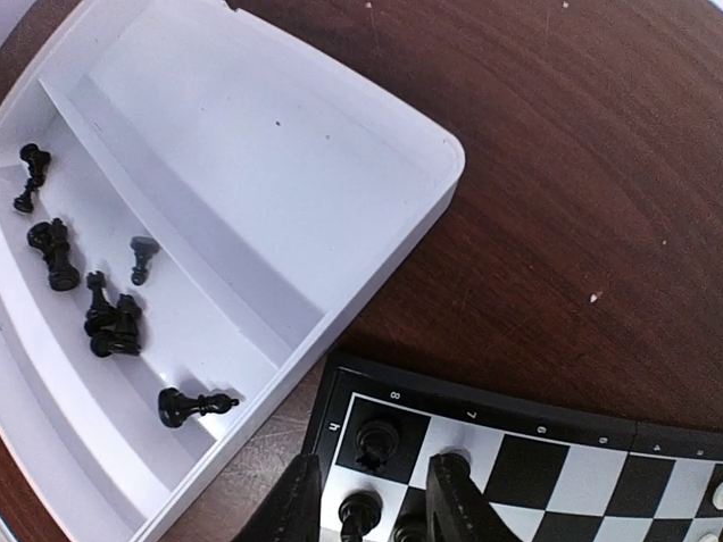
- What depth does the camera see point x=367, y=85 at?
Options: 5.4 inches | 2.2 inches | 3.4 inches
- 5.4 inches
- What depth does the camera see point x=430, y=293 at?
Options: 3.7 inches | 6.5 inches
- 6.5 inches
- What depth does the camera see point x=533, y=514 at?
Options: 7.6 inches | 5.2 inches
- 5.2 inches
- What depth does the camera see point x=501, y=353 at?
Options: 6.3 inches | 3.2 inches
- 6.3 inches
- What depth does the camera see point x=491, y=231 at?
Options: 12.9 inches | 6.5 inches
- 6.5 inches
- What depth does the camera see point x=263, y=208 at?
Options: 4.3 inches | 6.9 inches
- 6.9 inches
